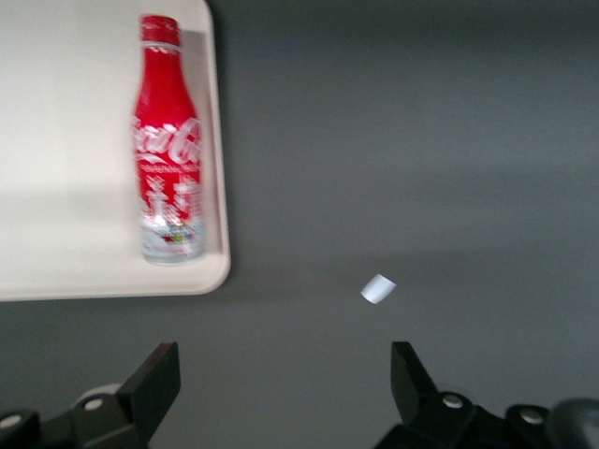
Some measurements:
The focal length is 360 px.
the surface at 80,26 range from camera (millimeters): 288
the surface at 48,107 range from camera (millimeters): 301
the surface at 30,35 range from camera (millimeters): 286
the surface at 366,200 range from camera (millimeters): 341
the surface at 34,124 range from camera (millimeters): 304
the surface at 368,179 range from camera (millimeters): 336
